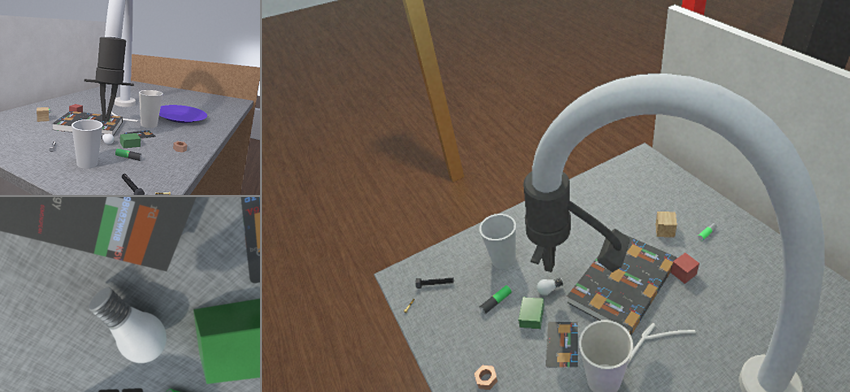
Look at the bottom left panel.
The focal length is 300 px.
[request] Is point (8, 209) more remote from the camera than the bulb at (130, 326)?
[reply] nope
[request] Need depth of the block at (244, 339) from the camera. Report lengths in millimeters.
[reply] I'd estimate 163 millimeters.
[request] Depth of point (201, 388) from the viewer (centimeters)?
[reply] Looks like 22.4 centimeters.
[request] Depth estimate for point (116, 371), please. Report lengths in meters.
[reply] Approximately 0.215 meters.
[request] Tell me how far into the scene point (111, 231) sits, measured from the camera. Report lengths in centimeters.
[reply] Looks like 13.4 centimeters.
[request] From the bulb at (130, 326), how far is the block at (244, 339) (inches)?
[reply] roughly 2.4 inches
